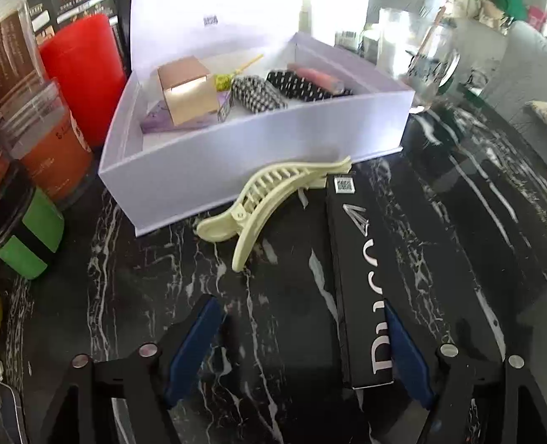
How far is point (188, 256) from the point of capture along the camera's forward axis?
153 millimetres

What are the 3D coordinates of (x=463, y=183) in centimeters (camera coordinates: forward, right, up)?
(17.4, 16.1, 3.5)

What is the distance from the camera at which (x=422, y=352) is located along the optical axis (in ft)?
0.218

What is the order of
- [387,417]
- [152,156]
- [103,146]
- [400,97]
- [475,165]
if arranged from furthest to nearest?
[103,146] → [475,165] → [400,97] → [152,156] → [387,417]

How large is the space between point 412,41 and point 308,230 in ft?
0.676

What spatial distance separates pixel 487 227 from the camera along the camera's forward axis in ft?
0.480

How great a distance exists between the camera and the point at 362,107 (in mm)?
152

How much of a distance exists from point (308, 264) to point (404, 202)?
8.5 cm

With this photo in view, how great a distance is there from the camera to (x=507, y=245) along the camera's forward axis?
13.5cm

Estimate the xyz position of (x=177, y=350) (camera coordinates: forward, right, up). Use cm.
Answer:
(7.5, -3.3, -4.3)

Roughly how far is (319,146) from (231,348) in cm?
13.6

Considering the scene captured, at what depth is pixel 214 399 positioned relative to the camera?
10.3 centimetres

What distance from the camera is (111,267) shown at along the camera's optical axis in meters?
0.151

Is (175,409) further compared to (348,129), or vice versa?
(348,129)

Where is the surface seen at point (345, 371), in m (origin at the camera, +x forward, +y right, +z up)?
(0.091, 0.029, -0.062)

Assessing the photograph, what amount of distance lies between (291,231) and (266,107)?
0.390 feet

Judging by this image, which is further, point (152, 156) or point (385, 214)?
point (385, 214)

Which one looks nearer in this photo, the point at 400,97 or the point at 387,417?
the point at 387,417

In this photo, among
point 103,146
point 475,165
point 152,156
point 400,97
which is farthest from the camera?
point 103,146

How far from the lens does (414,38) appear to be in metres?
0.167

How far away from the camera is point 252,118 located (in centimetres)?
13.5

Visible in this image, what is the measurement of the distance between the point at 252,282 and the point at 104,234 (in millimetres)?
126

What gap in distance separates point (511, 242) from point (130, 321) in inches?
10.82
